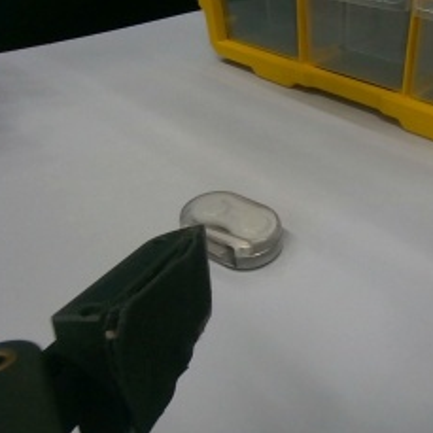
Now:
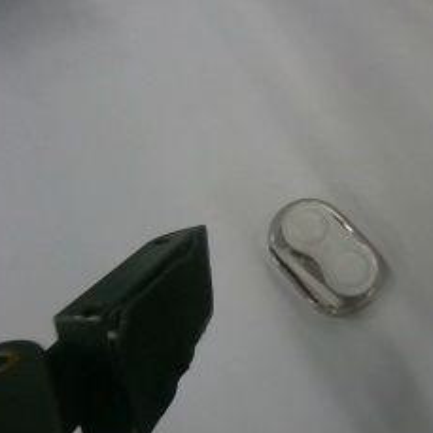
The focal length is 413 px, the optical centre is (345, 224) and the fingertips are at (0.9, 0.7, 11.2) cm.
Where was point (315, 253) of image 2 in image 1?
[222, 222]
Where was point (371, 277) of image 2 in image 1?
[273, 225]
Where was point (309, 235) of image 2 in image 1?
[215, 211]
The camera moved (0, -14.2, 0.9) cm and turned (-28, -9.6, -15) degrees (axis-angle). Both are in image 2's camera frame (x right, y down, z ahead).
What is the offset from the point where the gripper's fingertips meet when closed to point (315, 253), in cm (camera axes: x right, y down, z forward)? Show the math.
Match in image 1: (222, 222)
Lens distortion: small
With the camera's turn undone = (222, 222) rotated by (28, 9.6, 15) degrees = (316, -20)
Parallax in y = -20 - 253 = -273 px
Pixels from centre = -20 - 224 = -244 px
Depth = (focal length * move down - pixels from centre * move ahead) / parallax = (413 * (-14.2) - (-244) * 0.9) / (-273) = (-5864.6 - (-219.6)) / (-273) = -5645 / (-273) = 20.7 cm
Right of the camera = (x - centre x) * depth / focal length = (315 - 345) * 20.7 / 413 = -1.5 cm
Down from the camera = (y - centre y) * depth / focal length = (253 - 224) * 20.7 / 413 = 1.5 cm
From the fingertips = (right, down, depth) - fingertips = (-1.5, 1.5, 20.7) - (0.9, 0.7, 11.2) = (-2.4, 0.8, 9.5) cm
Would the fingertips close on that exact spot? no
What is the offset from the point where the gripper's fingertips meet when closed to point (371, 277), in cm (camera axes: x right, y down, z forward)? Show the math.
Match in image 1: (273, 225)
Lens distortion: small
With the camera's turn undone = (273, 225) rotated by (28, 9.6, 15) degrees = (370, -3)
Parallax in y = -3 - 277 = -280 px
Pixels from centre = -3 - 224 = -227 px
Depth = (focal length * move down - pixels from centre * move ahead) / parallax = (413 * (-14.2) - (-227) * 0.9) / (-280) = (-5864.6 - (-204.3)) / (-280) = -5660.3 / (-280) = 20.2 cm
Right of the camera = (x - centre x) * depth / focal length = (371 - 345) * 20.2 / 413 = 1.3 cm
Down from the camera = (y - centre y) * depth / focal length = (277 - 224) * 20.2 / 413 = 2.6 cm
From the fingertips = (right, down, depth) - fingertips = (1.3, 2.6, 20.2) - (0.9, 0.7, 11.2) = (0.4, 1.9, 9.0) cm
Would the fingertips close on that exact spot? no
